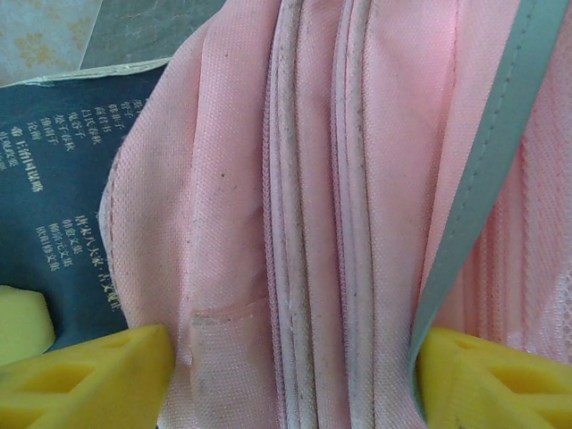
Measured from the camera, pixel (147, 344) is 8.2 centimeters away.
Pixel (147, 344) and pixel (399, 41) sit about 9.3 centimeters from each other.
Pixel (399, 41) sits 8.1 centimeters from the camera.
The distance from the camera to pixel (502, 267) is 8.0 centimeters.
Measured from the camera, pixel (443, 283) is 7.5 centimeters away.
